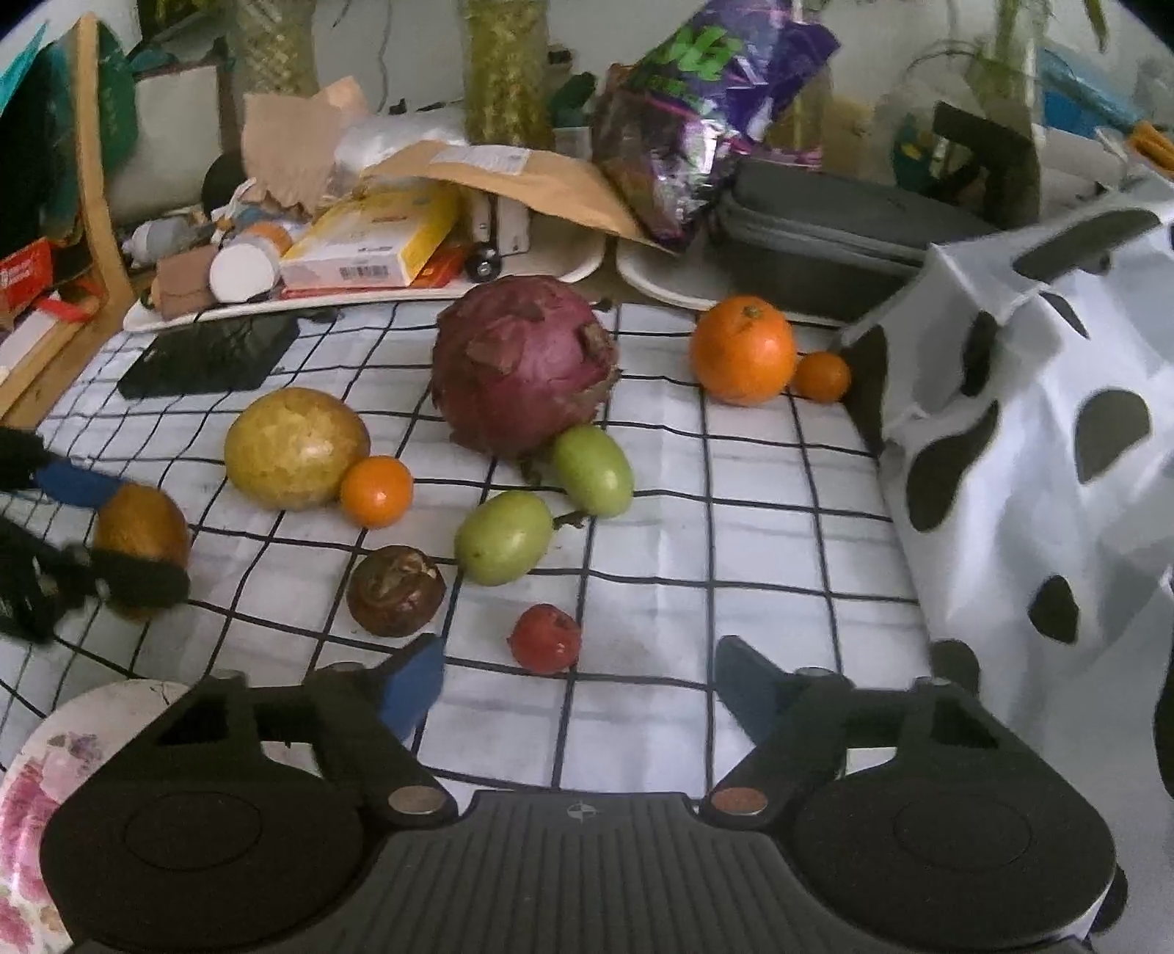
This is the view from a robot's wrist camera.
With y measured downward from the top of the image, whose center has the lower y number, the small red fruit at (544, 641) or the orange at (743, 343)?

the orange

After rotating this photo by 360 degrees, is the small red fruit at (544, 641) to the left or right of the orange at (743, 343)?

left

If you moved each item into the custom-cut foam slot meant for the other, which would drop in easily, the orange at (743, 343) or the small red fruit at (544, 641)?

the small red fruit

